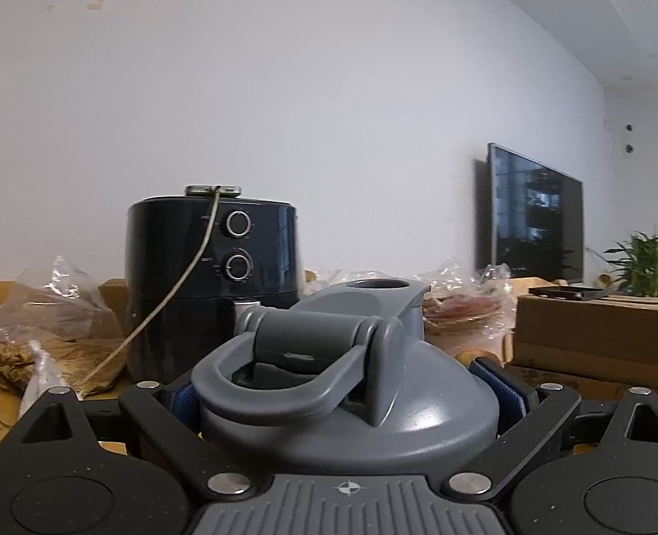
Question: Which is nearest the camera out of point (271, 63) and point (91, 227)?
A: point (271, 63)
B: point (91, 227)
Answer: B

Question: For this image, determine the depth of point (555, 370).
A: 0.290 m
B: 0.923 m
C: 0.627 m
D: 0.426 m
Answer: D

Question: What is the distance between the camera and point (45, 367)?
A: 0.297 m
B: 0.139 m
C: 0.434 m
D: 0.203 m
Answer: C

Question: I'm trying to tell which is farther from the camera, point (430, 413) or point (599, 24).
A: point (430, 413)
B: point (599, 24)
Answer: B

Question: Estimate how far from the lens point (281, 235) is.
A: 1.228 m
B: 0.600 m
Answer: B

